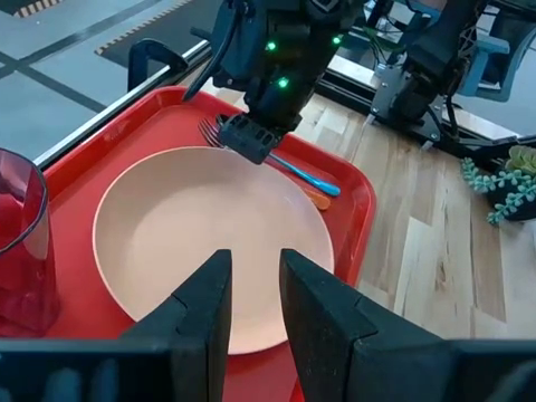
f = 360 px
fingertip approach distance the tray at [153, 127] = 0.427 m
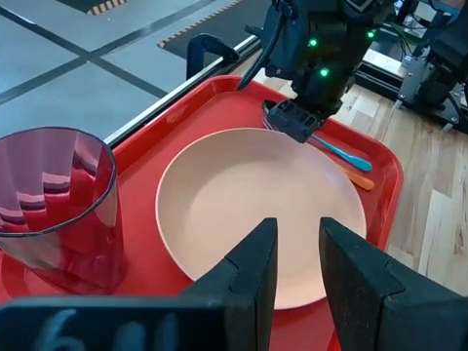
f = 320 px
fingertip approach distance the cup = 0.133 m
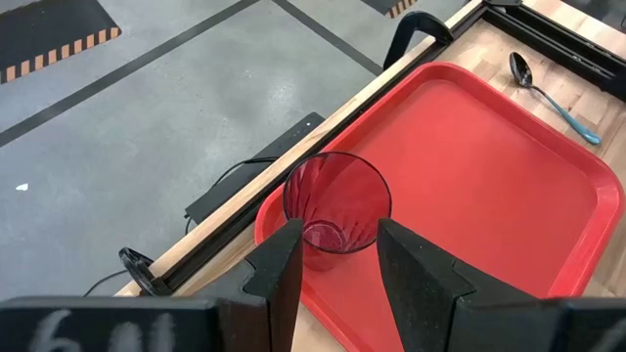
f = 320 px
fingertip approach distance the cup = 0.200 m
